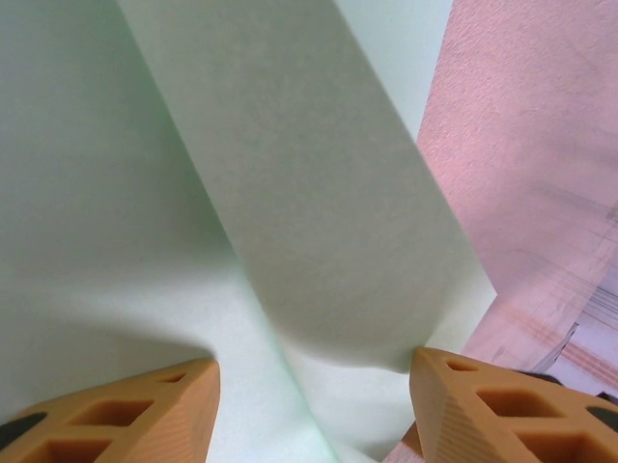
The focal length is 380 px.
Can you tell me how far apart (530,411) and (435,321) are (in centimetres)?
3.2

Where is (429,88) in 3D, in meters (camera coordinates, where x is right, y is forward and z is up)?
(0.030, 0.092, 0.035)

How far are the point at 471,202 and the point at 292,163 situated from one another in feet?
0.314

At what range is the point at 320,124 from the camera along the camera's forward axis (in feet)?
0.216

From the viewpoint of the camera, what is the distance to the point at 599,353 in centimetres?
57.3

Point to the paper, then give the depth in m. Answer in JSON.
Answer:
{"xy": [193, 193], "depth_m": 0.067}

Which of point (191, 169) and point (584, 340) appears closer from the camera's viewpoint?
point (191, 169)

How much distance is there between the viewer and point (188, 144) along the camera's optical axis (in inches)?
2.41

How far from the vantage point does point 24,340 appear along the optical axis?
60 mm

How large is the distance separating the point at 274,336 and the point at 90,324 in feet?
0.149

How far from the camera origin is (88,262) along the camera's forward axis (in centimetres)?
6.1

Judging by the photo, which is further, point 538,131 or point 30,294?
point 538,131

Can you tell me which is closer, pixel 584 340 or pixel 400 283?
pixel 400 283

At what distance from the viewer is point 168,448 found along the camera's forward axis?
6.6cm

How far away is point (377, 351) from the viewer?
9.7 centimetres

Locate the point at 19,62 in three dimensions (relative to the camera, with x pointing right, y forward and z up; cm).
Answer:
(-3.4, 4.4, 2.0)

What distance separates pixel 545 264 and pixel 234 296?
0.252 metres

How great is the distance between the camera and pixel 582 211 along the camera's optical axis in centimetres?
25.3
